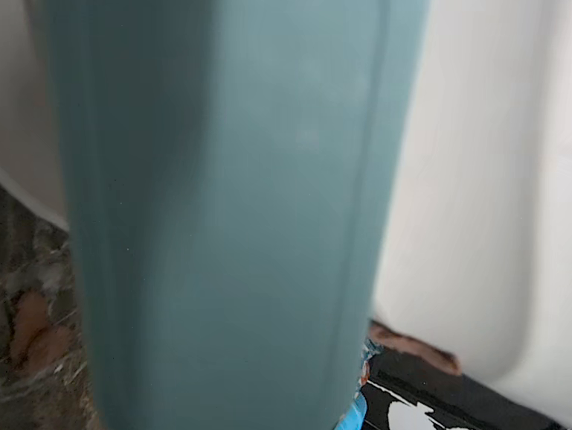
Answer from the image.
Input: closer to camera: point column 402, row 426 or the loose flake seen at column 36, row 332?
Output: the loose flake seen at column 36, row 332
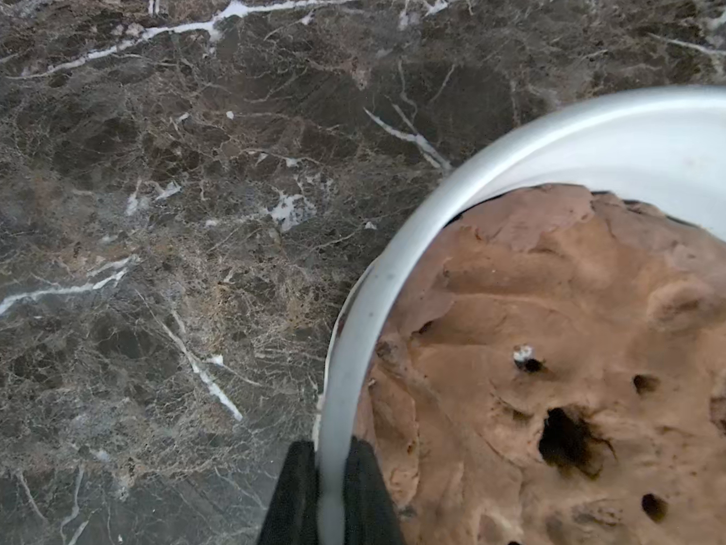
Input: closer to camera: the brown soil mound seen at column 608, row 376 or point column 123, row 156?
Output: the brown soil mound seen at column 608, row 376
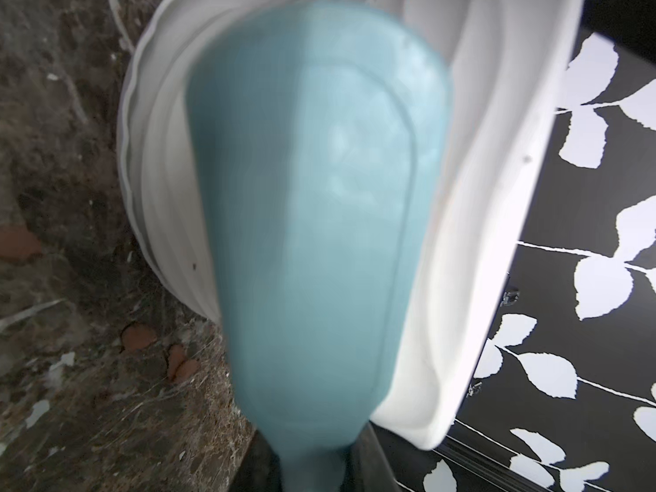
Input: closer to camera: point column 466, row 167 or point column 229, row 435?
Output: point column 466, row 167
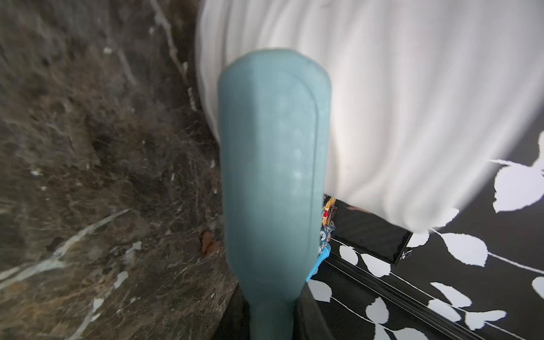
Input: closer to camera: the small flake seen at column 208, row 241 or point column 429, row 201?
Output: point column 429, row 201
